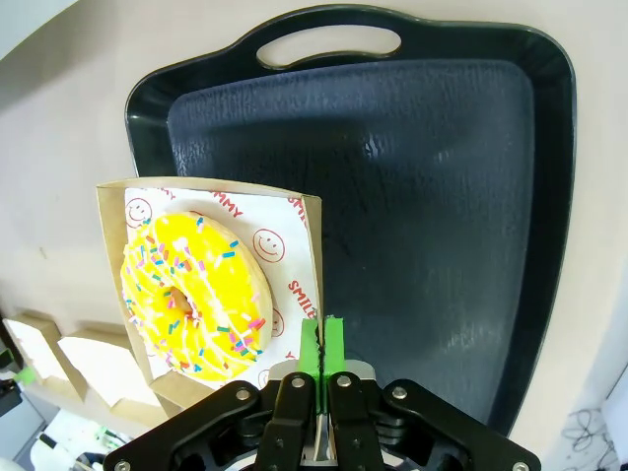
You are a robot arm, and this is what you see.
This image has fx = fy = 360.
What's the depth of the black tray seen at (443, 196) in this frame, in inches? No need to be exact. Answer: I'd say 9 in.
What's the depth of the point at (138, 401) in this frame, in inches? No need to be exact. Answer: I'd say 16 in.
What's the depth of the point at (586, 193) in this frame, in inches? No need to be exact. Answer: I'd say 8 in.
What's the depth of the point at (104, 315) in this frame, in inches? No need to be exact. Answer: I'd say 14 in.
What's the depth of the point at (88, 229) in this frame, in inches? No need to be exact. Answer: I'd say 12 in.
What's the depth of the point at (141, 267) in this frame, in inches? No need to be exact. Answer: I'd say 6 in.
